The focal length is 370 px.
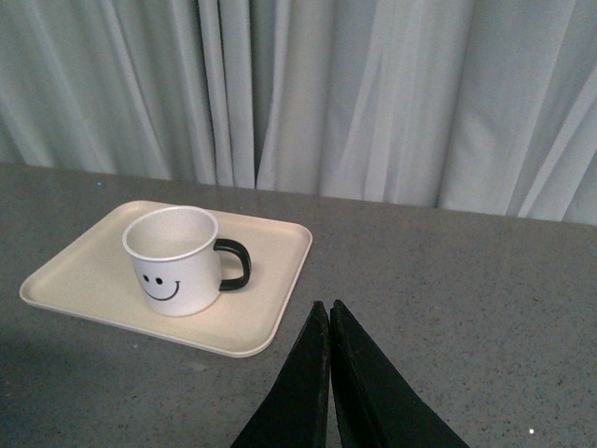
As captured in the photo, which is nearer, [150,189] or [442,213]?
[442,213]

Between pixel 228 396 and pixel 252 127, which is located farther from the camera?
pixel 252 127

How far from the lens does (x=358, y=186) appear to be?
606 millimetres

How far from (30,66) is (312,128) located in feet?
1.662

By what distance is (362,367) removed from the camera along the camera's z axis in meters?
0.073

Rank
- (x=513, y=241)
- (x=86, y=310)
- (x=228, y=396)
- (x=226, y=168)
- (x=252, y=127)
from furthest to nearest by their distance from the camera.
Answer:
(x=226, y=168) → (x=252, y=127) → (x=513, y=241) → (x=86, y=310) → (x=228, y=396)

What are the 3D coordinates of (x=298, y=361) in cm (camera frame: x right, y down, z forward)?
(0.0, 2.7, 7.4)

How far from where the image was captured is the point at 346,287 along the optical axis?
44.7 centimetres

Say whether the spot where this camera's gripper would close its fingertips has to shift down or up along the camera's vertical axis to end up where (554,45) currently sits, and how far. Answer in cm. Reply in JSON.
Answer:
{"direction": "up", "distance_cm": 22.4}

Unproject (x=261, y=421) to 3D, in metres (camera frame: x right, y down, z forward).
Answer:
(-0.006, 0.031, 0.060)

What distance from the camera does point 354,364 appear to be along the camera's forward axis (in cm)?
7.4

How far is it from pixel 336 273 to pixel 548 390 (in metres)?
0.242

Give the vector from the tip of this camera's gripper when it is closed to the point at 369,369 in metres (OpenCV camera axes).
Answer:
(0.006, 0.005, -0.028)

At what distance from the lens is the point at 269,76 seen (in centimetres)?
54.1

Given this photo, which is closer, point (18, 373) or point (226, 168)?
point (18, 373)

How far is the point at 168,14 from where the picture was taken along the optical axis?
0.524 m

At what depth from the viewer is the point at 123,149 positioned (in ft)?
2.302

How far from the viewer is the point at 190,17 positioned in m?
0.516

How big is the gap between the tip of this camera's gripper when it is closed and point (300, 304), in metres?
0.328

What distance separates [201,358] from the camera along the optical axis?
0.360m

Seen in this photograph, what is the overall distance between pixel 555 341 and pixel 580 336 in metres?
0.030

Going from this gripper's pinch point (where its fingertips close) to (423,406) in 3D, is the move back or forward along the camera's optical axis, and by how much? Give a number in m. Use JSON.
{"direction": "back", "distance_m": 0.036}

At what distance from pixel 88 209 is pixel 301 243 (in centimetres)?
36.4

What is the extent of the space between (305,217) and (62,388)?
1.222ft

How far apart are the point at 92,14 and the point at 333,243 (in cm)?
49.7

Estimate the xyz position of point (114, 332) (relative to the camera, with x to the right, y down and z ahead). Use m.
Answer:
(-0.194, 0.110, 0.388)

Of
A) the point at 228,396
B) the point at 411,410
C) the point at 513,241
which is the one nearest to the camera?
the point at 411,410
